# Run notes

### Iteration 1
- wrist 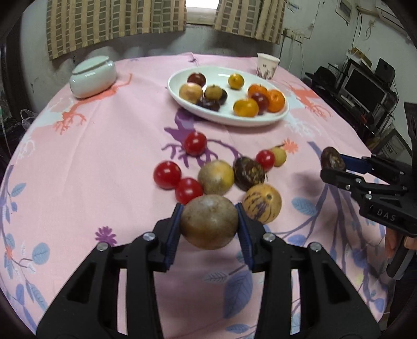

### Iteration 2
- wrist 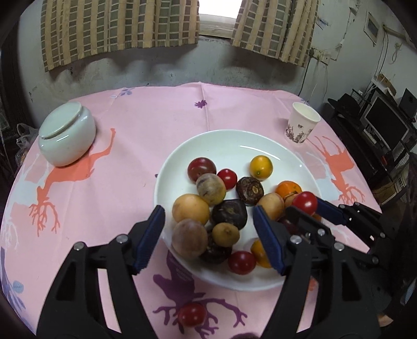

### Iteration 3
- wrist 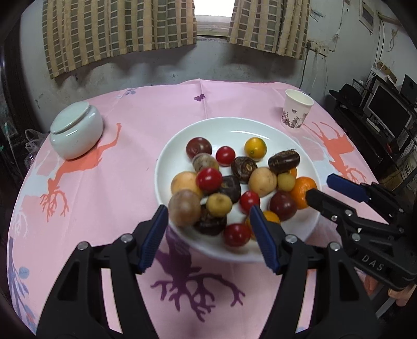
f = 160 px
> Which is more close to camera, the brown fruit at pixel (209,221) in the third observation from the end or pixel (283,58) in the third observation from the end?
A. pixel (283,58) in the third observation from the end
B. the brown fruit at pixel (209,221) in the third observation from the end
B
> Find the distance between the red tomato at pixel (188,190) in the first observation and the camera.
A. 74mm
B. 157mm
B
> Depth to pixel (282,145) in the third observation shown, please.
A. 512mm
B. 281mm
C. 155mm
B
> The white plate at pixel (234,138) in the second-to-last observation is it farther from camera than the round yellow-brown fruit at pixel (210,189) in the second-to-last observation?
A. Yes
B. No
A
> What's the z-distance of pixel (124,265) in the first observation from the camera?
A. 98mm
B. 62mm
B
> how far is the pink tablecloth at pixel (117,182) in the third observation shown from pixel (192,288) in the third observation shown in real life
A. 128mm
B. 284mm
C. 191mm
C
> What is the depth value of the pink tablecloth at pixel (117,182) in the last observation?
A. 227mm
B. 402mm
A
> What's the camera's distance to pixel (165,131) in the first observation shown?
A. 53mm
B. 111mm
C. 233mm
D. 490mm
C
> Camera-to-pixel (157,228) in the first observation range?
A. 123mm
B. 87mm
B
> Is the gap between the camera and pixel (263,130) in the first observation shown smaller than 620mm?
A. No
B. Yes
B
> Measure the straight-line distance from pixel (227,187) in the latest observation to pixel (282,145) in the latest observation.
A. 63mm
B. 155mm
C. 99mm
B
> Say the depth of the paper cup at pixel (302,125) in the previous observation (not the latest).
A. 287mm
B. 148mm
A
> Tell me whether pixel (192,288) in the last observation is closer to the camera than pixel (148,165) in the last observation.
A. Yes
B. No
A
